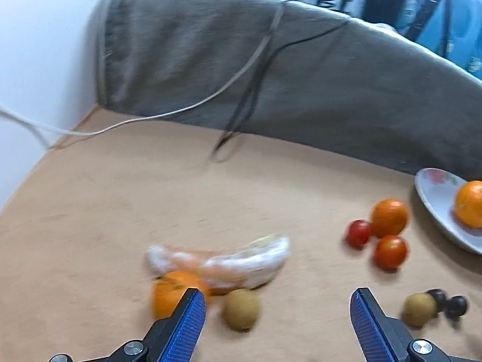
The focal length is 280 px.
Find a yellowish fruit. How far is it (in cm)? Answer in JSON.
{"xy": [242, 306], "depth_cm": 16.5}
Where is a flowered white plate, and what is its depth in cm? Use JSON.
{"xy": [436, 187], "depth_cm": 35.8}
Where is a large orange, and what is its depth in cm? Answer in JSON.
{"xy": [476, 199], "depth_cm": 29.3}
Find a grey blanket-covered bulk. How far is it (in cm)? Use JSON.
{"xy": [359, 91], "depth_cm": 31.8}
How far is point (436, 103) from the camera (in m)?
0.316
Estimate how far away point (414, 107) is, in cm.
32.5
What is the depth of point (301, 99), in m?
0.333
